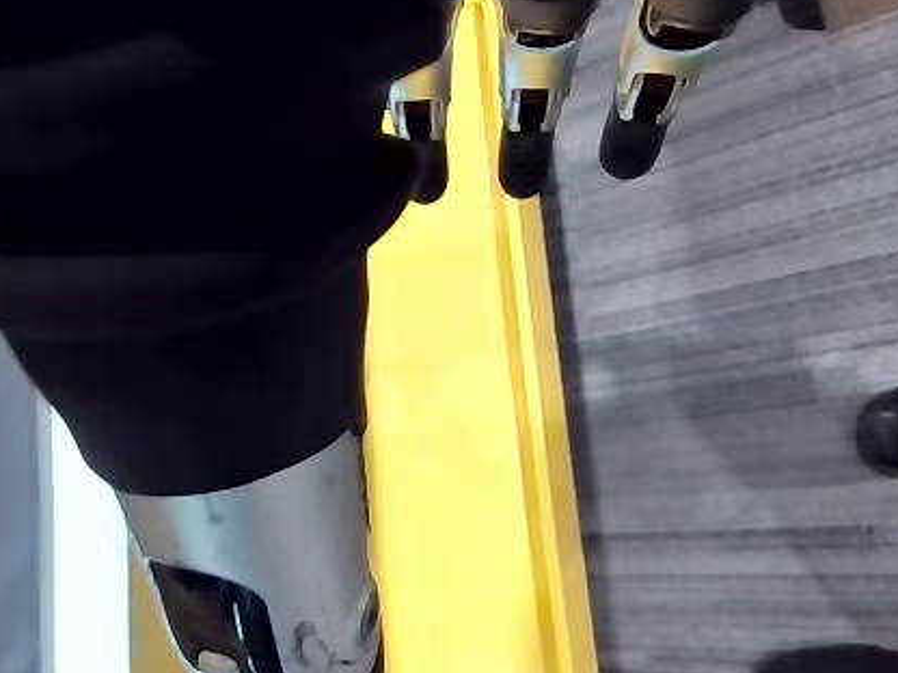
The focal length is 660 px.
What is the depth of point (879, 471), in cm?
51.4
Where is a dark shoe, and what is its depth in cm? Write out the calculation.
Pixel: (890, 419)
Edge pixels: (884, 473), (893, 389)
Size in the image = sqrt((893 - 884)^2 + (473 - 389)^2) = 84 px
Real size ≈ 6.6 cm
Distance = focal length * real size / size in the image = 660 * 6.6 / 84 = 51.9 cm
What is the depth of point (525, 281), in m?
0.468
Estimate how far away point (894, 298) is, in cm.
52.2
